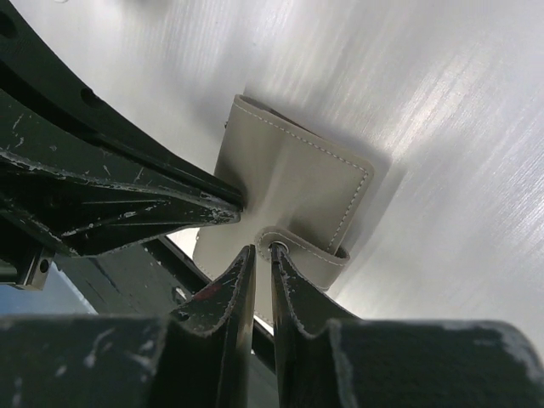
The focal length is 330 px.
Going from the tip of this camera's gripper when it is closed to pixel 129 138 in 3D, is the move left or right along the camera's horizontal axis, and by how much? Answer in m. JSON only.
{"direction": "left", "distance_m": 0.054}

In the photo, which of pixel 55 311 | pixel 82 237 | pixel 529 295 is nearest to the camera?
pixel 529 295

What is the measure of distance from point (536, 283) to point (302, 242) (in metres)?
0.090

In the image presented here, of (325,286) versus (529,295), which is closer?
(529,295)

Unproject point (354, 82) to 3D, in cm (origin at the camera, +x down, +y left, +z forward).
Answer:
(-5.3, -3.5, 14.0)

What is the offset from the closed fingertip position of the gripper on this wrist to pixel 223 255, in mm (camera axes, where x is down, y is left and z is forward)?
(8, 24, 43)

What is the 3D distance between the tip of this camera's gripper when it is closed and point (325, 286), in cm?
3.5

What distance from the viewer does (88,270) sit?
30.7 centimetres

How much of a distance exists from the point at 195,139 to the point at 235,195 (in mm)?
57

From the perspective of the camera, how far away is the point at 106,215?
0.479ft

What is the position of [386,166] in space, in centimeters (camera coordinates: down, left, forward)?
(-1.7, -4.9, 14.1)

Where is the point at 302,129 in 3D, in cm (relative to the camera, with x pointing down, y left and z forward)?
(-3.4, -1.3, 14.5)

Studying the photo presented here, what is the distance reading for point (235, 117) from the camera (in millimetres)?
160

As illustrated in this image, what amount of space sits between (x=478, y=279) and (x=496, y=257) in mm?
12

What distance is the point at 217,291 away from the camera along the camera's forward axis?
0.301ft

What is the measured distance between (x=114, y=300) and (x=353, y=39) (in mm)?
280

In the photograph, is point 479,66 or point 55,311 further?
point 55,311

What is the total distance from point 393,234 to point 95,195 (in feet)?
0.427

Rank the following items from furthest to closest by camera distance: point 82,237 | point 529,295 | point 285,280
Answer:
point 82,237 > point 529,295 > point 285,280

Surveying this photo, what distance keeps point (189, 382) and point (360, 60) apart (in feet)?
0.439

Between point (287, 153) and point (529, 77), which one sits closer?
point (529, 77)

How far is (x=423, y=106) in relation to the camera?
12.8cm

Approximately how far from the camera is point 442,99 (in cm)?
12.4

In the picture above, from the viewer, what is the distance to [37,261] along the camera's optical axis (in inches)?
5.69

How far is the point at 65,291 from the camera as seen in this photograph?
0.354 m

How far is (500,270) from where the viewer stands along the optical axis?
0.127m

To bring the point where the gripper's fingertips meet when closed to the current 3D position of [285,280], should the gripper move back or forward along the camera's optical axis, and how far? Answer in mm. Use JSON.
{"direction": "back", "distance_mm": 49}
